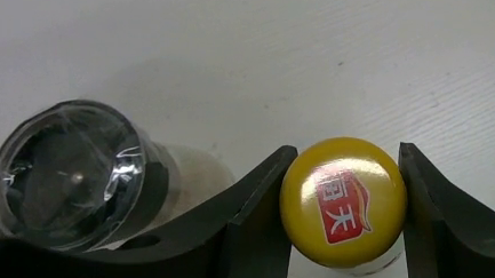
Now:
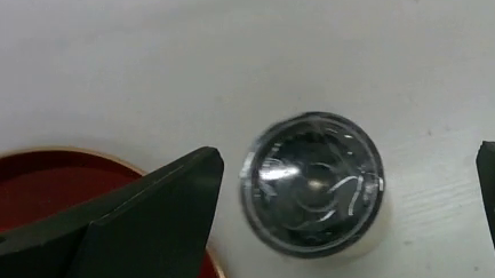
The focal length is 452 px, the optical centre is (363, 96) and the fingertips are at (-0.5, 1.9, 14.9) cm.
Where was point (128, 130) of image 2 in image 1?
out of view
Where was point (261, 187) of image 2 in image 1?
[6, 191]
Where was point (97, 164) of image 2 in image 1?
out of view
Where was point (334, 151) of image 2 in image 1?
[85, 139]
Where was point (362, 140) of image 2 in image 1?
[119, 121]
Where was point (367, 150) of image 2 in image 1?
[122, 131]
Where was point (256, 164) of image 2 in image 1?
[3, 168]
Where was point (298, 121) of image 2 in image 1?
[47, 115]
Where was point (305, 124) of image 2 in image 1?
[55, 116]
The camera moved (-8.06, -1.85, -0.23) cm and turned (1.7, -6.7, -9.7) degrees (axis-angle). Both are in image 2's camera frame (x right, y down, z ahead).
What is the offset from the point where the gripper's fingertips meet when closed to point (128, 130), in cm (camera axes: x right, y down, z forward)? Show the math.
Match in image 1: out of view, so can't triangulate
Depth by eye ≈ 34.6 cm
Right of the camera ≈ -18.2 cm
Down from the camera ≈ 2.7 cm
From the fingertips = (right, down, depth) - fingertips = (-18.2, 2.7, 34.6) - (-0.5, 1.9, 14.9) = (-17.7, 0.8, 19.7) cm
Between the fingers? no
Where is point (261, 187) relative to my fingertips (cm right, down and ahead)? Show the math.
Match in image 1: (6, 191)
Lens distortion: small
Corrected for the turn = (6, 191) rotated by (-1.7, 6.7, 9.7) degrees = (73, 144)
Parallax in x = 73 - 261 = -188 px
Pixels from centre = 73 - 363 = -290 px
Depth = (focal length · move right - pixels from centre · move ahead) / parallax = (452 · (-8.06) - (-290) · (-0.23)) / (-188) = (-3643.12 - 66.7) / (-188) = -3709.82 / (-188) = 19.7 cm
Right of the camera = (x - centre x) · depth / focal length = (261 - 363) · 19.7 / 452 = -4.4 cm
Down from the camera = (y - centre y) · depth / focal length = (187 - 96) · 19.7 / 452 = 4.0 cm
From the fingertips = (right, down, depth) - fingertips = (-4.4, 4.0, 19.7) - (-0.5, 1.9, 14.9) = (-3.9, 2.1, 4.8) cm
Between the fingers? no
